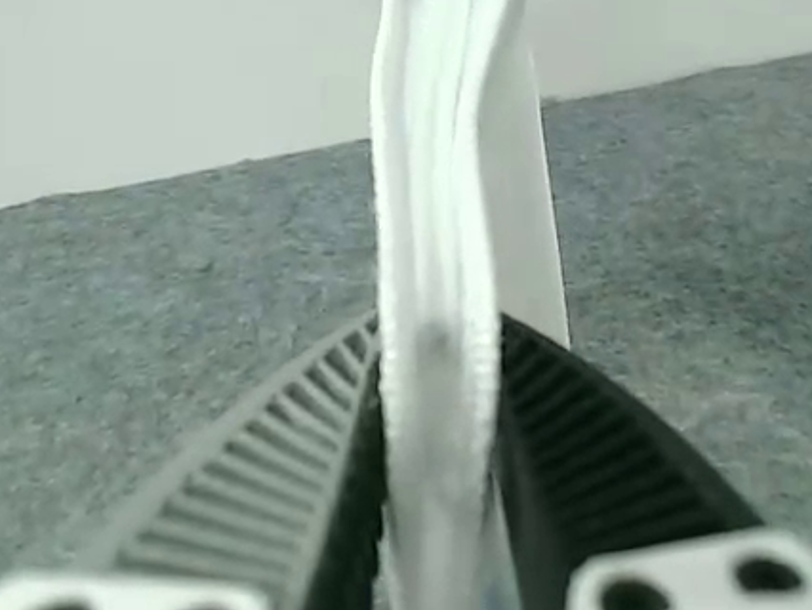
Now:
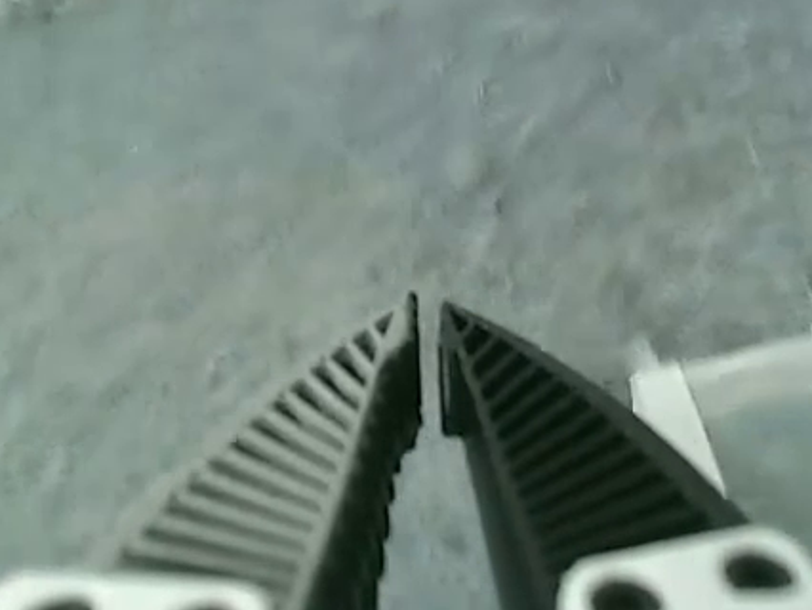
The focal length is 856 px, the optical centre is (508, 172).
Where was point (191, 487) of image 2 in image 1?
on the gripper
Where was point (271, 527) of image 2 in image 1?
on the gripper
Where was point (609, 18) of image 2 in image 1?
hidden
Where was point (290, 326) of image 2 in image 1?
hidden
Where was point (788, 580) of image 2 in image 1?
on the gripper
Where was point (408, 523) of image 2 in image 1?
out of view
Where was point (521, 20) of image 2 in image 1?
[324, 282]
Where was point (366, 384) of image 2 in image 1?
on the gripper
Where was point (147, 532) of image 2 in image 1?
on the gripper
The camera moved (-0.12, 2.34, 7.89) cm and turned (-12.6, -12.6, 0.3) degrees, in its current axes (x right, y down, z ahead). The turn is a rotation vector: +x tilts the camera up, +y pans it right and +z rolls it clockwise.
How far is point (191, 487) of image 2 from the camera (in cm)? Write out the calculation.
Same point in image 1: it moves with the camera, so can't triangulate
Depth by eye ≈ 8.8 cm
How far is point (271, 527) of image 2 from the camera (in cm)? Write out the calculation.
Same point in image 1: it moves with the camera, so can't triangulate
Depth by eye ≈ 8.3 cm
